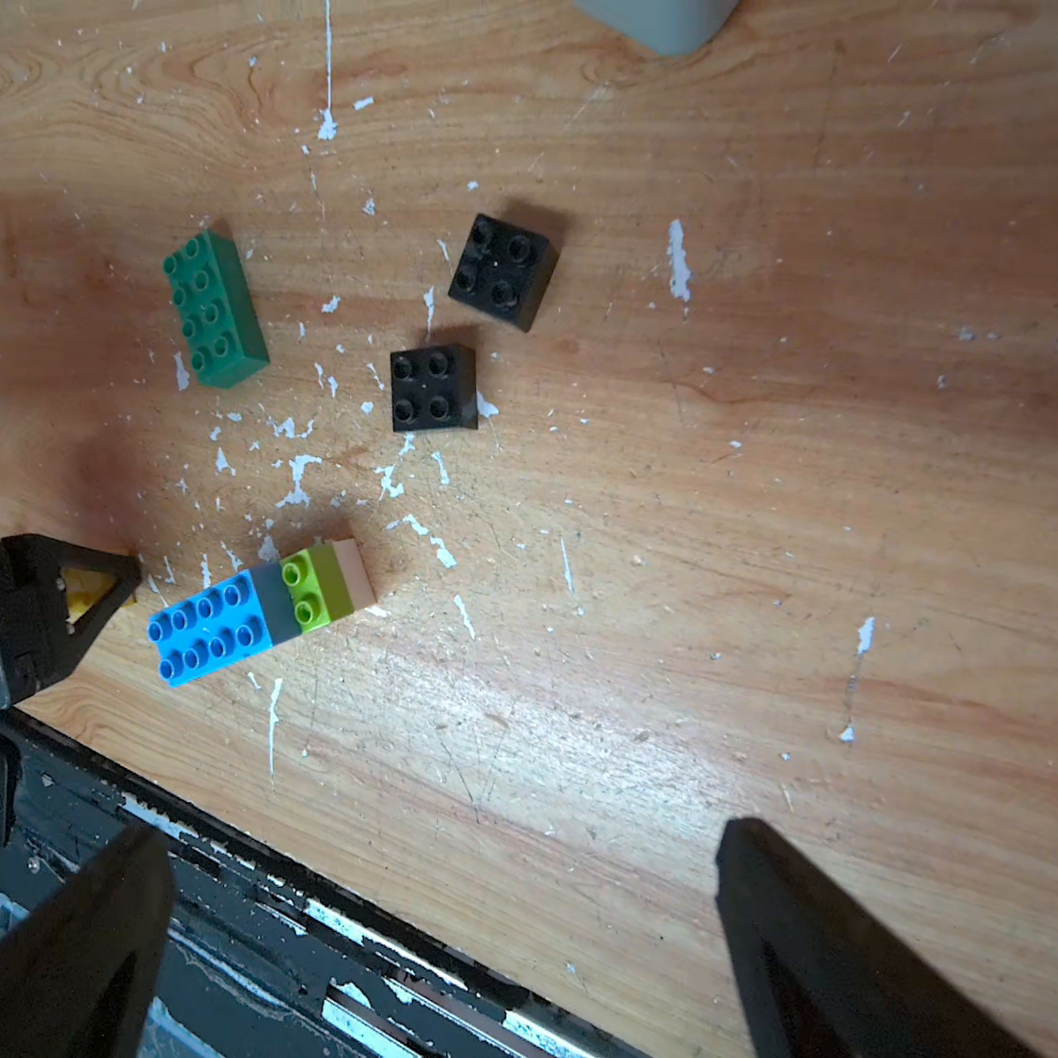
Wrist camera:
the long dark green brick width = 3.6 cm.
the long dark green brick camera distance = 28.5 cm.
